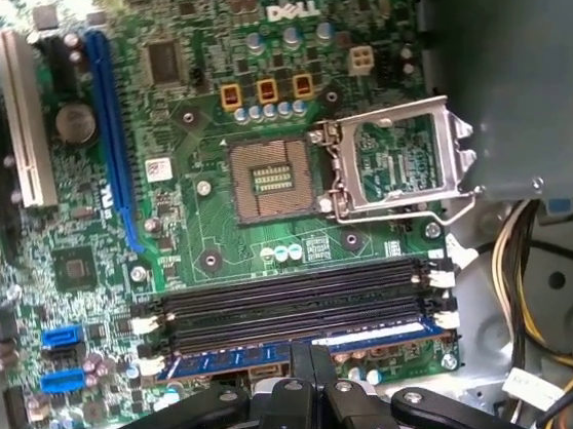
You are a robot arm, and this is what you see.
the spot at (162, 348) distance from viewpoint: 20.2cm
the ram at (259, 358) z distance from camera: 19.2cm
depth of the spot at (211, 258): 21.2cm
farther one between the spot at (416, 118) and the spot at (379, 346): the spot at (416, 118)
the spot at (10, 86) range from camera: 19.6cm
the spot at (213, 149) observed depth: 21.1cm
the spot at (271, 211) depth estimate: 21.1cm
